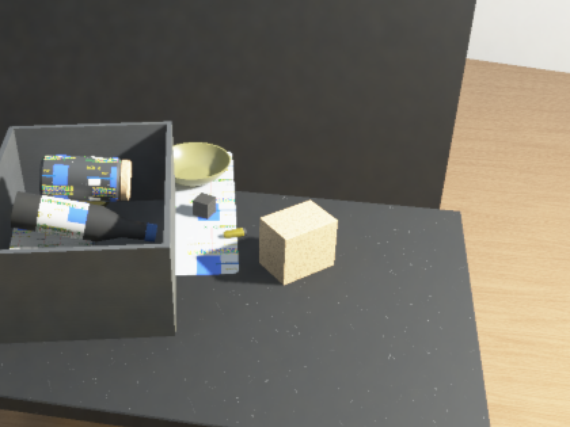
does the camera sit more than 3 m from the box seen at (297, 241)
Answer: no
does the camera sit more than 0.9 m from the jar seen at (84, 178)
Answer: yes
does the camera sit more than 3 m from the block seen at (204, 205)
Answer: no
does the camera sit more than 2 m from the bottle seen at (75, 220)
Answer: no
